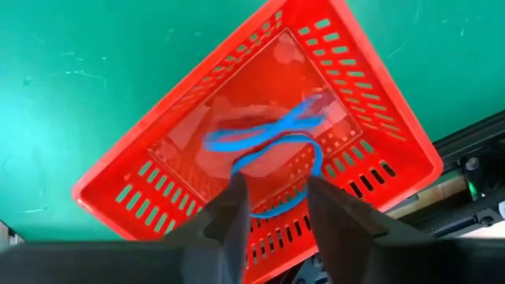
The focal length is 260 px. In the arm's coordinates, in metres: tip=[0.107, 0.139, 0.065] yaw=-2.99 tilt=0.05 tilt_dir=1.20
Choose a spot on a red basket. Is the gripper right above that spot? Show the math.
Red basket: pixel (298, 50)
Going straight down, the gripper lands at: (273, 131)
Offset right in the picture: about 0.014 m
Offset up in the picture: about 0.051 m
Picture right, in the arm's axes = (cos(yaw), sin(yaw)) = (cos(-2.99), sin(-2.99)) = (-0.989, -0.151)
Picture up, in the arm's axes = (-sin(yaw), cos(yaw)) = (0.151, -0.989)
Move = offset right * picture right + offset up * picture up = 0.014 * (-0.989, -0.151) + 0.051 * (0.151, -0.989) = (-0.006, -0.053) m
New position = tip + move = (0.107, 0.139) + (-0.006, -0.053) = (0.101, 0.086) m
Length of the move = sqrt((-0.006)^2 + (-0.053)^2) = 0.053 m
Lined up (within 0.02 m)? 0.053 >= 0.02, so no
